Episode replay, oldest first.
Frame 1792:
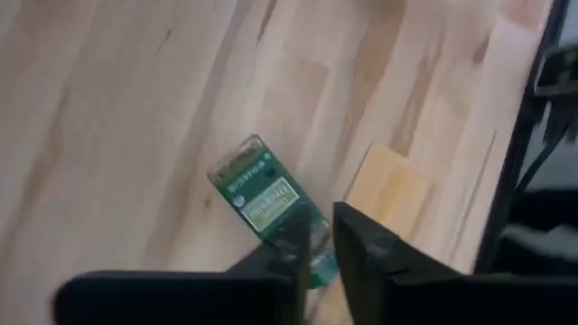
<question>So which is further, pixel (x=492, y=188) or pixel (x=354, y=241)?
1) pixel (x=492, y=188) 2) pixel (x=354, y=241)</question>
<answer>1</answer>
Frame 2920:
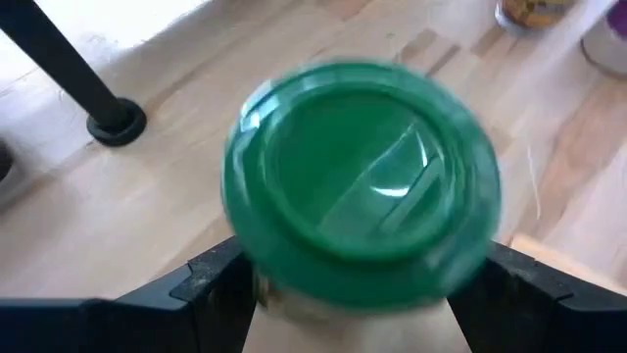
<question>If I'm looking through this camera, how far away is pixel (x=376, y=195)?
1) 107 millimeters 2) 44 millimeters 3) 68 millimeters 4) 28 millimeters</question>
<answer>3</answer>
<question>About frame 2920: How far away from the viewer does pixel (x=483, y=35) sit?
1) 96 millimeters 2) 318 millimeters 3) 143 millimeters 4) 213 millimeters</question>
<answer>4</answer>
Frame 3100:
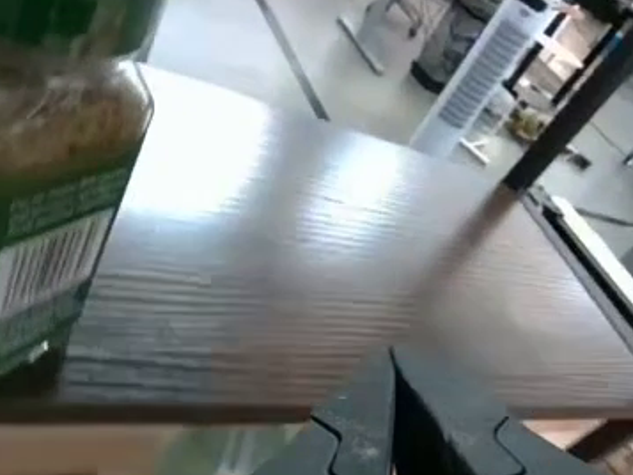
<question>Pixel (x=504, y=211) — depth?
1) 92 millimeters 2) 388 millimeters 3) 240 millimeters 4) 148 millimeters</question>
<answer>2</answer>
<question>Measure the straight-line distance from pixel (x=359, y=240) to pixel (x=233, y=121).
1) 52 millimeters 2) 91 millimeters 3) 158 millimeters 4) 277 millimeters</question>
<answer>2</answer>
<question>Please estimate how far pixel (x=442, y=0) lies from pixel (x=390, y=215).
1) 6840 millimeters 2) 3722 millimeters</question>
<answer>2</answer>
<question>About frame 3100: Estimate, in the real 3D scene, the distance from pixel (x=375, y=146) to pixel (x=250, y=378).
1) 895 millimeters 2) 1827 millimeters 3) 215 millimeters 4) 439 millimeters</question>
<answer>3</answer>
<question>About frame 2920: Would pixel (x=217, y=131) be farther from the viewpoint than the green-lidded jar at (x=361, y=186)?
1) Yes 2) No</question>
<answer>1</answer>
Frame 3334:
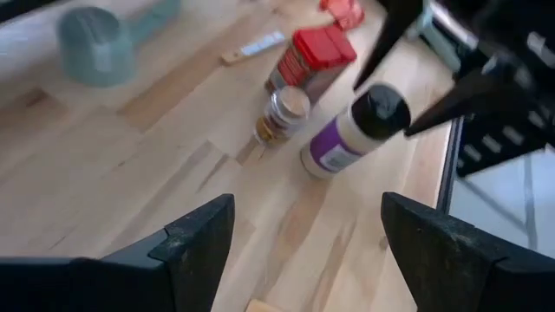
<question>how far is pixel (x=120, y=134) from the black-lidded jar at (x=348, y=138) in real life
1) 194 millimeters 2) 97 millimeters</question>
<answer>1</answer>
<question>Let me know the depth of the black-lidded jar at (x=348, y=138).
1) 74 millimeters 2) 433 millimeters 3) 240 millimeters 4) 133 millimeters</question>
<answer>3</answer>
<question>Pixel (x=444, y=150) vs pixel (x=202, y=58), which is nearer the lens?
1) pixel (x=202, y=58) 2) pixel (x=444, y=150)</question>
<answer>1</answer>
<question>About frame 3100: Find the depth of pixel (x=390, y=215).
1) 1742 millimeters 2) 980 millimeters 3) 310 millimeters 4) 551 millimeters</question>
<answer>3</answer>
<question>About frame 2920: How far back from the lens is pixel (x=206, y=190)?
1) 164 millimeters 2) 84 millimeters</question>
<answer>1</answer>
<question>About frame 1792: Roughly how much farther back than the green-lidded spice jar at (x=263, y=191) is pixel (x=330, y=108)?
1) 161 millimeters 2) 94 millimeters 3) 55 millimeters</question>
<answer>3</answer>
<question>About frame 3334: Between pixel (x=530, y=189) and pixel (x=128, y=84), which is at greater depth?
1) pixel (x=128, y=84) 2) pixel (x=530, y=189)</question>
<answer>2</answer>
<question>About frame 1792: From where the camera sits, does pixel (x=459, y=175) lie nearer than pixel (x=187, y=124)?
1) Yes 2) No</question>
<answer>2</answer>
